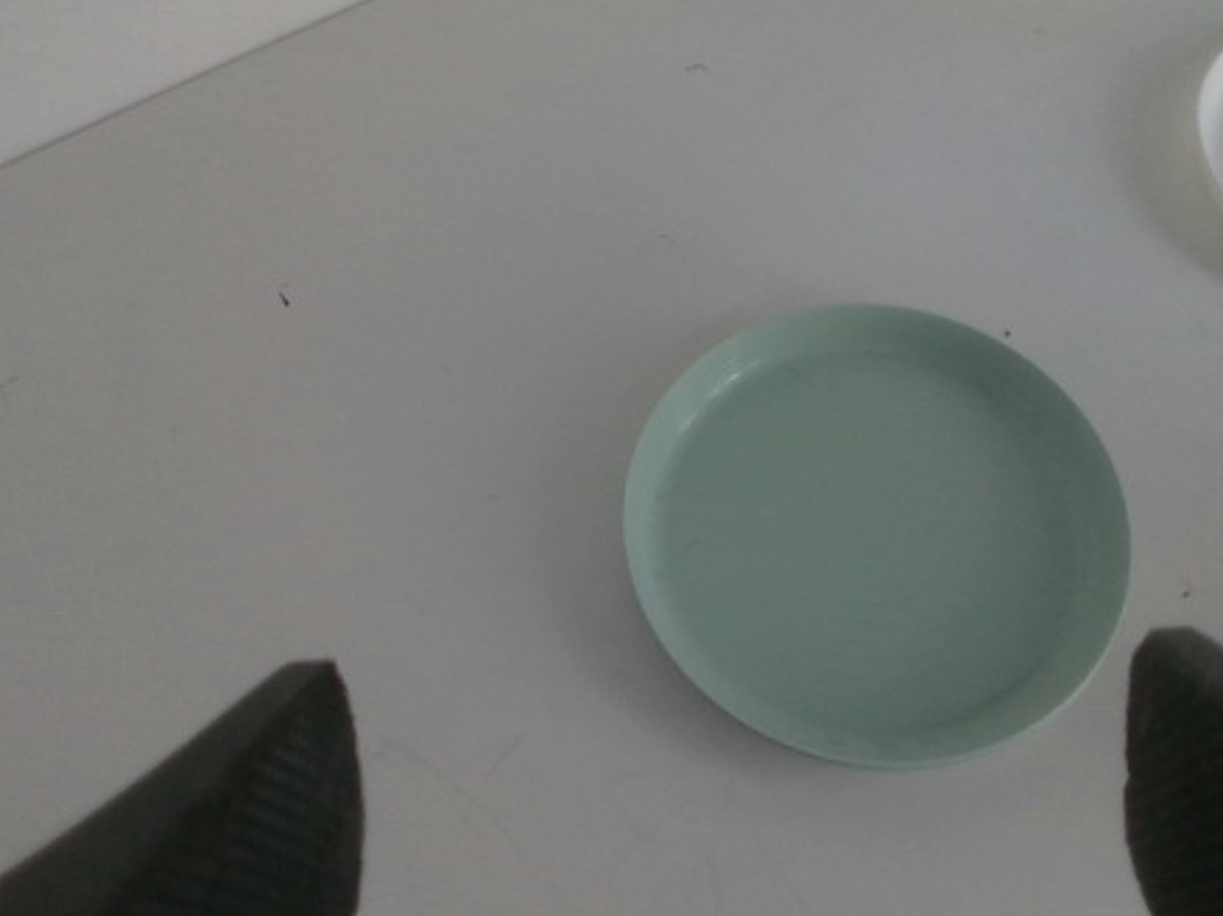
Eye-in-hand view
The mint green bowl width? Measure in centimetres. 18.8 cm.
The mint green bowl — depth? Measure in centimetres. 50.8 cm.
